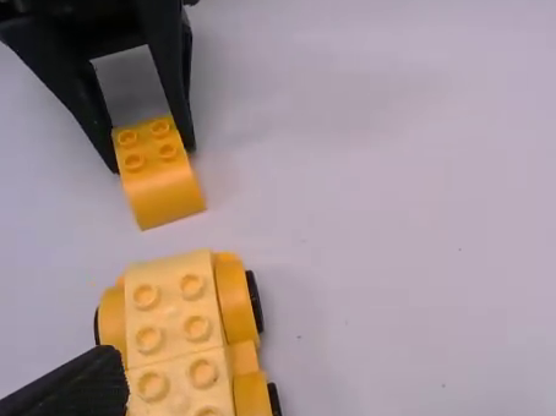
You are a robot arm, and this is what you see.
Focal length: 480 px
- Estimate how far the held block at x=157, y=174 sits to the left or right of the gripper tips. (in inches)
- Left: 3.7 in.
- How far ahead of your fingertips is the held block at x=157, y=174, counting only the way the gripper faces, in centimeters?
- 13.9 cm.
